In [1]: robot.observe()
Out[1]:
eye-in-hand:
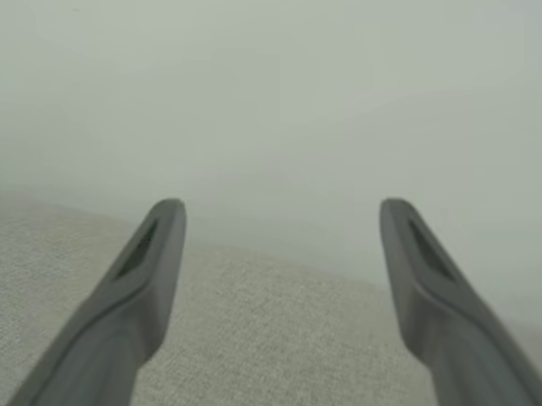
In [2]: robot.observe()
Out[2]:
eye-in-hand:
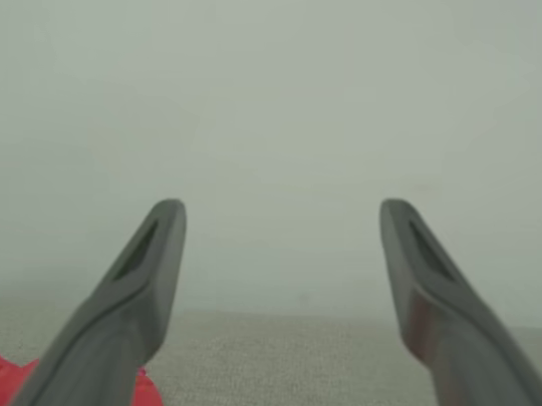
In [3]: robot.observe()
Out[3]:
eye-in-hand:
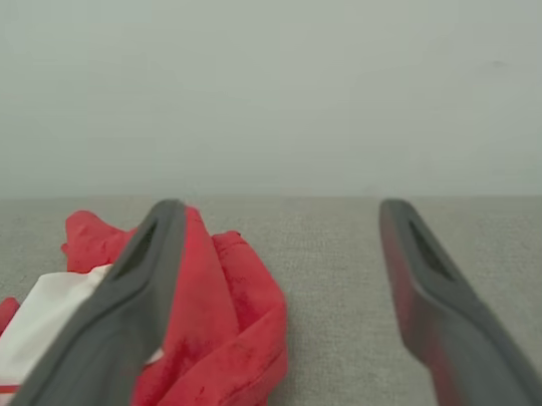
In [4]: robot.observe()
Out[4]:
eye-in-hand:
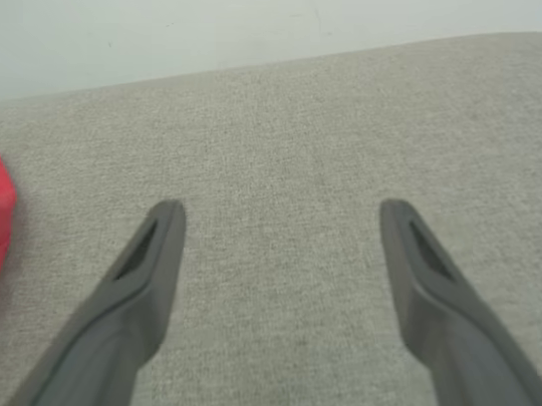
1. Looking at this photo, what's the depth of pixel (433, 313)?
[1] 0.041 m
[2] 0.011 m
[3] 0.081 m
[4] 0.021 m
[3] 0.081 m
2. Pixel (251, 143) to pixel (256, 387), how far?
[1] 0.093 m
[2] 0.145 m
[2] 0.145 m
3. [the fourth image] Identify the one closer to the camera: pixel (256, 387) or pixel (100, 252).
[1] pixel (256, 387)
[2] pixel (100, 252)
[1] pixel (256, 387)
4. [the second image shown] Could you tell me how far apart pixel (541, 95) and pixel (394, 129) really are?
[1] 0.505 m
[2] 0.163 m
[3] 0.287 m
[2] 0.163 m
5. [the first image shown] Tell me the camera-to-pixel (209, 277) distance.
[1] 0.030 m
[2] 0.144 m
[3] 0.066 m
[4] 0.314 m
[4] 0.314 m
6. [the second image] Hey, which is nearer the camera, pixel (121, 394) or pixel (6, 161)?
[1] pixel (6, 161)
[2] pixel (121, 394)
[2] pixel (121, 394)
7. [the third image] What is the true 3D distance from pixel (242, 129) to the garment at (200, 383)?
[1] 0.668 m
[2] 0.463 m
[2] 0.463 m
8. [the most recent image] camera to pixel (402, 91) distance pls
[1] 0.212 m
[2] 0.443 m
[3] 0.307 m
[3] 0.307 m
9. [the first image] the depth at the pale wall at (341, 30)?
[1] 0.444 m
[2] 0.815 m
[1] 0.444 m
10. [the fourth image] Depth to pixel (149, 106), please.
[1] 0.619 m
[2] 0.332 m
[2] 0.332 m
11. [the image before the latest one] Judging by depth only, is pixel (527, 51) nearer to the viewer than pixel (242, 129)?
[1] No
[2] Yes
[2] Yes
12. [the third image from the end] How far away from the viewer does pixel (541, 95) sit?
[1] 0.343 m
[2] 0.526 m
[2] 0.526 m
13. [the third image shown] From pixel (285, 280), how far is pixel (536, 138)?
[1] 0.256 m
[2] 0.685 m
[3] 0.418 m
[3] 0.418 m
